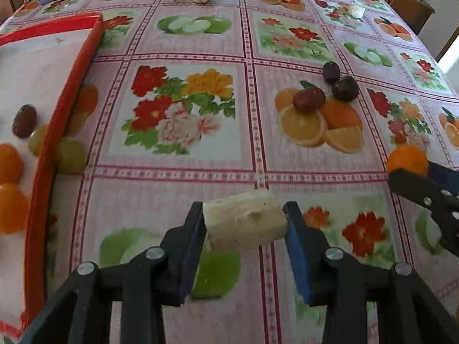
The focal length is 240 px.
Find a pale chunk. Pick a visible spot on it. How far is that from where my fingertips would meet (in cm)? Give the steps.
Where the fingertips would meet: pixel (243, 208), depth ≈ 13.1 cm
Pale chunk: pixel (246, 220), depth ≈ 10.0 cm
Forward = object depth − fingertip depth = 10.0 − 13.1 = -3.1 cm
Right of the fingertips ≈ 0.1 cm
Down from the fingertips ≈ -0.3 cm
Distance = √(forward² + right² + down²) = √((-3.1)² + 0.1² + (-0.3)²) = 3.1 cm
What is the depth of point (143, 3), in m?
0.268
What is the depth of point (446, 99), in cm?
27.4
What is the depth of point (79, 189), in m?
0.133
